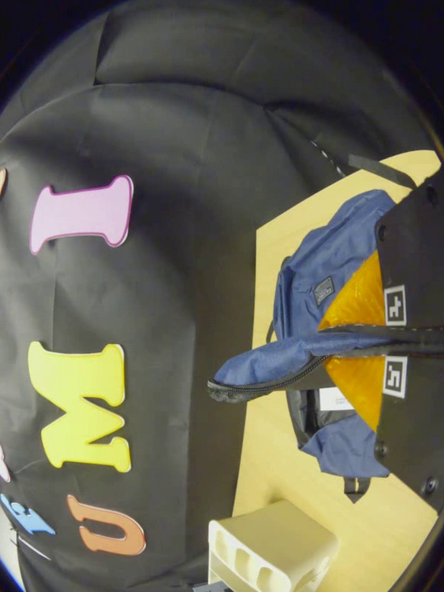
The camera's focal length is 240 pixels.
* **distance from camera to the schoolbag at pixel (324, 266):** 34.2 centimetres
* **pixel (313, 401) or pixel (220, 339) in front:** pixel (313, 401)
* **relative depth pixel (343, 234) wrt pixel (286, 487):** -8.8 centimetres
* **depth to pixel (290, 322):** 40.6 centimetres
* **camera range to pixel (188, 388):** 53.9 centimetres
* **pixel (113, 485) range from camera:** 43.8 centimetres
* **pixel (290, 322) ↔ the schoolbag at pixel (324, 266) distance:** 12.2 centimetres
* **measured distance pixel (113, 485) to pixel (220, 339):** 53.5 centimetres
